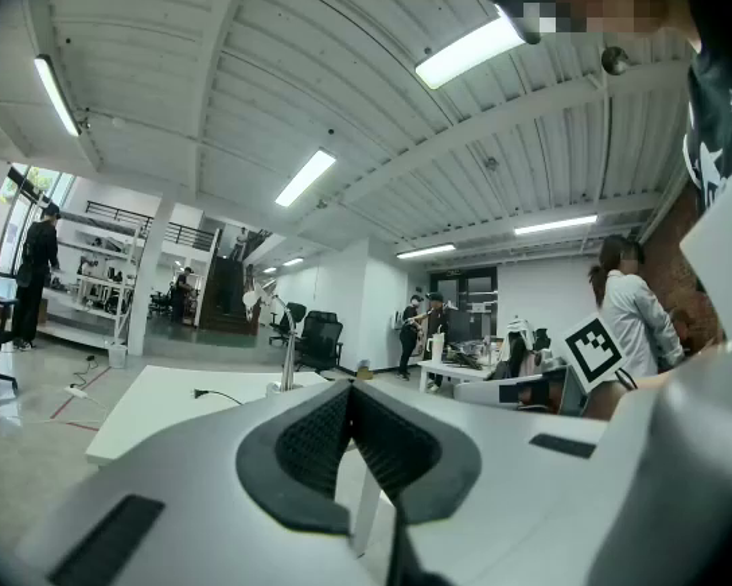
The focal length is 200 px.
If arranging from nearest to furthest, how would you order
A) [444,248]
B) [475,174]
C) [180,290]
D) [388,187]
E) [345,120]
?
[345,120], [475,174], [388,187], [444,248], [180,290]

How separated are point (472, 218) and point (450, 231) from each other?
0.550m

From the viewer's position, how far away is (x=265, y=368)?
3.220 metres

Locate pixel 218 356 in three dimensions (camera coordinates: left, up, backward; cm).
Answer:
(259.5, -116.4, -301.6)

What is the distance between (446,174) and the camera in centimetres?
220.2

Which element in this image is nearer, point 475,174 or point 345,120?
point 345,120

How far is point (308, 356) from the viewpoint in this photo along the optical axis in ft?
9.815

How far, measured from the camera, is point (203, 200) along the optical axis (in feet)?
8.834

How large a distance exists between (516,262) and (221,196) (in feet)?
20.525

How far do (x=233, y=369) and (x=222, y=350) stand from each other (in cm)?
54.7

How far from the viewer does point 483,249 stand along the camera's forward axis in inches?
152.16

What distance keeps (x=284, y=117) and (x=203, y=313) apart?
4.745 m

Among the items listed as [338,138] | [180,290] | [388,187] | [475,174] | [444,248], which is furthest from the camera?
[180,290]

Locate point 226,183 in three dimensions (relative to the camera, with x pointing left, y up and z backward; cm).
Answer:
(215.7, 170.7, -249.9)

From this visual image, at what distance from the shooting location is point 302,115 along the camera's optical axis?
4.889 ft

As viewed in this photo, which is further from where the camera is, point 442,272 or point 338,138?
point 442,272

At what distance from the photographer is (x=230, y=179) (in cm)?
241.8

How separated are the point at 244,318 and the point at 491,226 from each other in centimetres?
610.8

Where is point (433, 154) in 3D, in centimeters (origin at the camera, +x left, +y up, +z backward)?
(-69.6, 135.9, -172.7)

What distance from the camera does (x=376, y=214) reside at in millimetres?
3329

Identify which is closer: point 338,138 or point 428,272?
point 338,138

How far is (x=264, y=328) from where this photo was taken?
6.058 metres

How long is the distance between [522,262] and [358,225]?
381.8 centimetres
